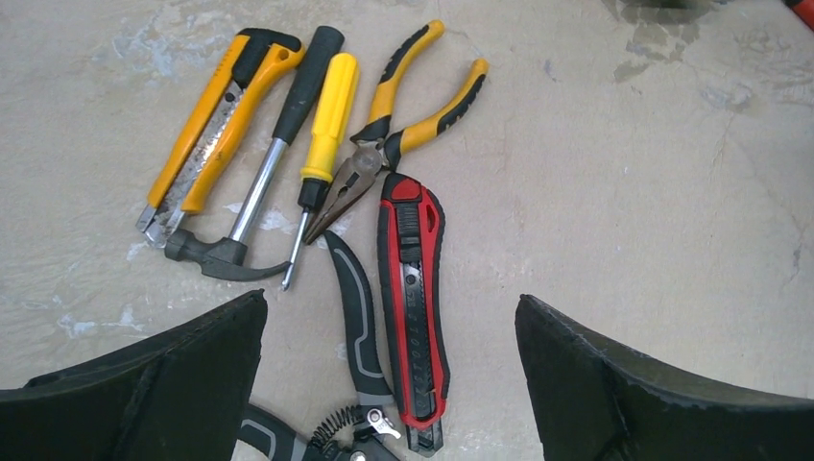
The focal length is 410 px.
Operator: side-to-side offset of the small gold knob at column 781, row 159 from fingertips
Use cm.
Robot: No small gold knob in this image.
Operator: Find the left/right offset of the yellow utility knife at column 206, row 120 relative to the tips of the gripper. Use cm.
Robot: Left: 10.9 cm.
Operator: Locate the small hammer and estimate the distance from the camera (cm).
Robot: column 254, row 192, 23.4 cm
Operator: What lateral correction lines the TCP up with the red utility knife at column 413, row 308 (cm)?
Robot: Right: 0.8 cm.
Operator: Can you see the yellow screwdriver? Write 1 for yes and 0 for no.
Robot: 1
